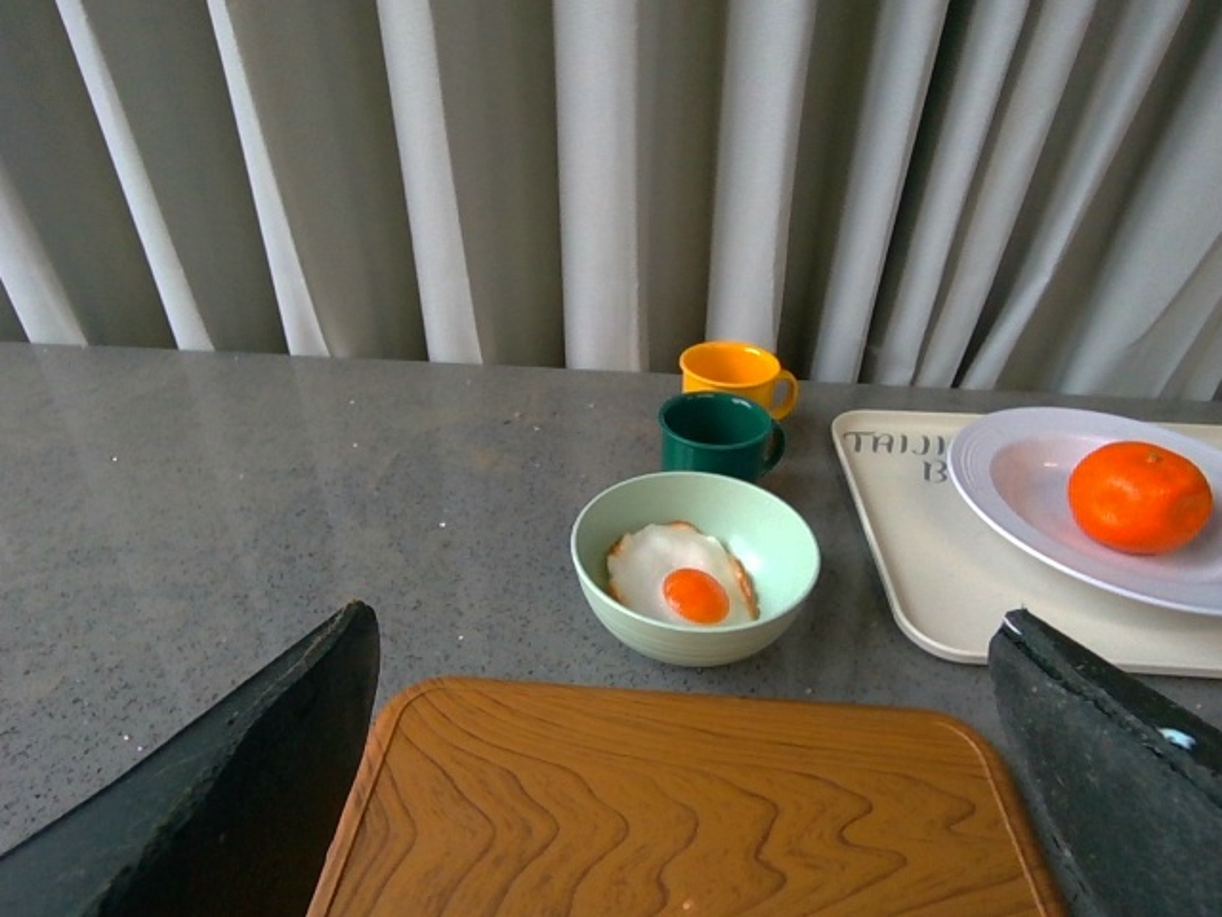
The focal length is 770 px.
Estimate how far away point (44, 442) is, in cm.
59.5
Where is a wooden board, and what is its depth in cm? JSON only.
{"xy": [506, 797], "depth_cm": 32.2}
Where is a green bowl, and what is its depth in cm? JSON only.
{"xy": [766, 533], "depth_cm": 43.5}
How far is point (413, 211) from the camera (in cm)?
63.0
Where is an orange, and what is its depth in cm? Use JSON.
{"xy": [1138, 497], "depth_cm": 44.2}
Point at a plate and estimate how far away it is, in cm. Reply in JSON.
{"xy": [1012, 459], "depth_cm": 55.5}
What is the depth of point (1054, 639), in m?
0.089
